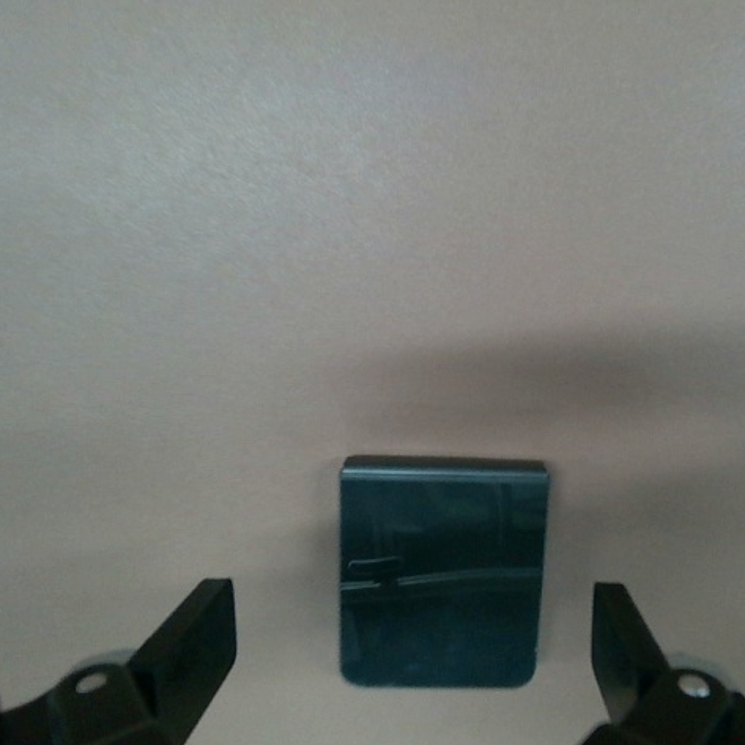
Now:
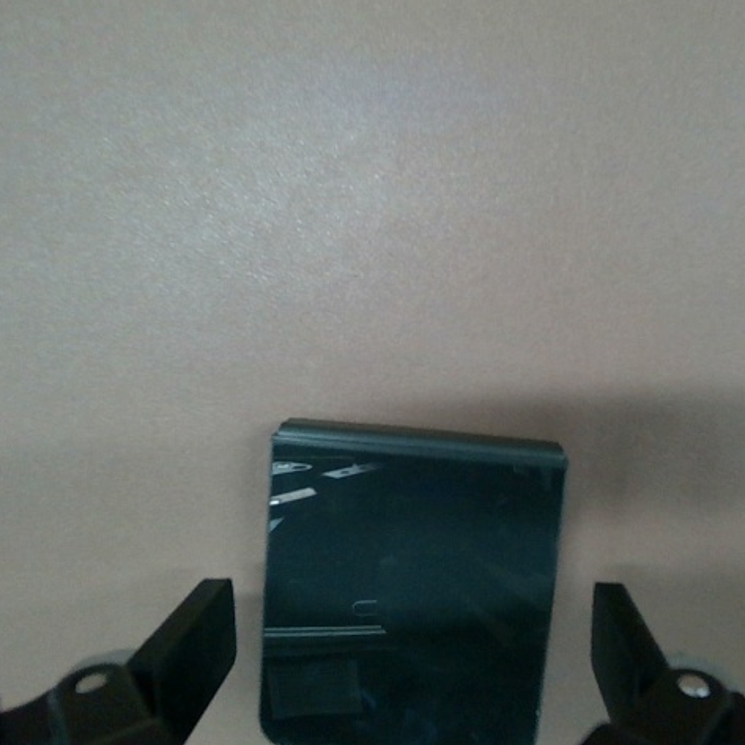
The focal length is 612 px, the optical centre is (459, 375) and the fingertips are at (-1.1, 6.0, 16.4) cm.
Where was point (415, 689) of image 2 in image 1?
[447, 631]
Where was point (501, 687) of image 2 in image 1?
[508, 630]
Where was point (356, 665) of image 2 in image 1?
[406, 614]
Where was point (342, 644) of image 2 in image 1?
[395, 600]
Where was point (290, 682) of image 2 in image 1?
[363, 623]
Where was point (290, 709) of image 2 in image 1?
[362, 648]
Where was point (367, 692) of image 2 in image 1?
[414, 634]
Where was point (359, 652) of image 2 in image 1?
[406, 600]
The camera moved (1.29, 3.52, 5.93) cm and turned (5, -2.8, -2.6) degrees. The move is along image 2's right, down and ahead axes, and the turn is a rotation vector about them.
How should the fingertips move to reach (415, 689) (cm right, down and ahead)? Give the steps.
Same point in image 1: (447, 631)
Lens distortion: small
Corrected for the turn = (447, 631) rotated by (-5, 2.8, 2.6) degrees = (464, 696)
Shift in x = 464 - 415 = 49 px
Pixels from centre = 464 - 459 = 5 px
Depth = (focal length * move right - pixels from centre * move ahead) / shift = (612 * 1.29 - 5 * 5.93) / 49 = (789.48 - 29.65) / 49 = 759.83 / 49 = 15.5 cm
Right of the camera = (x - centre x) * depth / focal length = (415 - 459) * 15.5 / 612 = -1.1 cm
Down from the camera = (y - centre y) * depth / focal length = (689 - 375) * 15.5 / 612 = 8.0 cm
Offset = (right, down, depth) - fingertips = (-1.1, 8.0, 15.5) - (-1.1, 6.0, 16.4) = (0.0, 2.0, -0.9) cm
Between the fingers? no
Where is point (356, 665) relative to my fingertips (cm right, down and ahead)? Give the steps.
Same point in image 1: (406, 614)
Lens distortion: small
Corrected for the turn = (406, 614) rotated by (-5, 2.8, 2.6) degrees = (422, 675)
Shift in x = 422 - 356 = 66 px
Pixels from centre = 422 - 459 = -37 px
Depth = (focal length * move right - pixels from centre * move ahead) / shift = (612 * 1.29 - (-37) * 5.93) / 66 = (789.48 - (-219.41)) / 66 = 1008.89 / 66 = 15.3 cm
Right of the camera = (x - centre x) * depth / focal length = (356 - 459) * 15.3 / 612 = -2.6 cm
Down from the camera = (y - centre y) * depth / focal length = (665 - 375) * 15.3 / 612 = 7.2 cm
Offset = (right, down, depth) - fingertips = (-2.6, 7.2, 15.3) - (-1.1, 6.0, 16.4) = (-1.5, 1.2, -1.1) cm
Between the fingers? maybe
